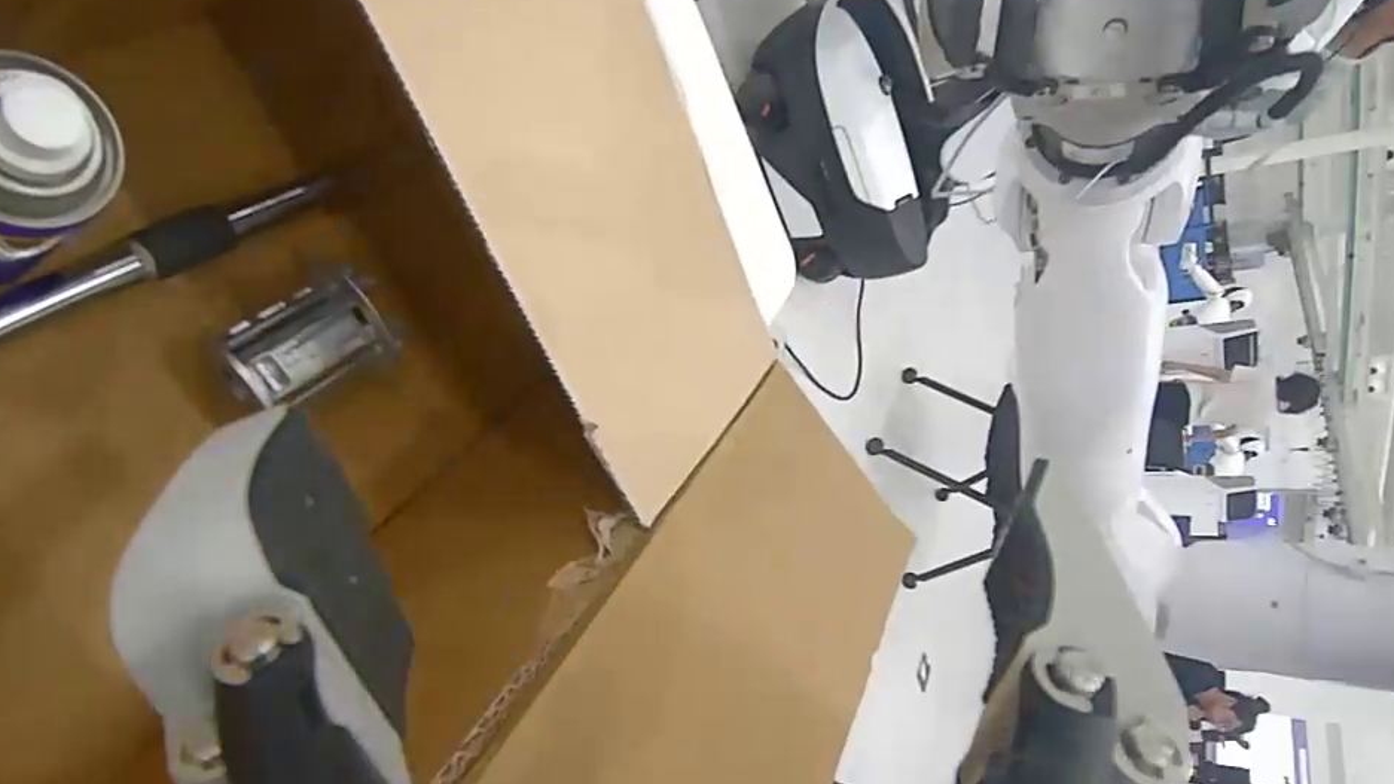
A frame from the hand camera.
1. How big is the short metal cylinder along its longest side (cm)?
6.0 cm
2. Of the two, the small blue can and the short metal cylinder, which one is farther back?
the short metal cylinder
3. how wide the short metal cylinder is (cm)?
3.6 cm
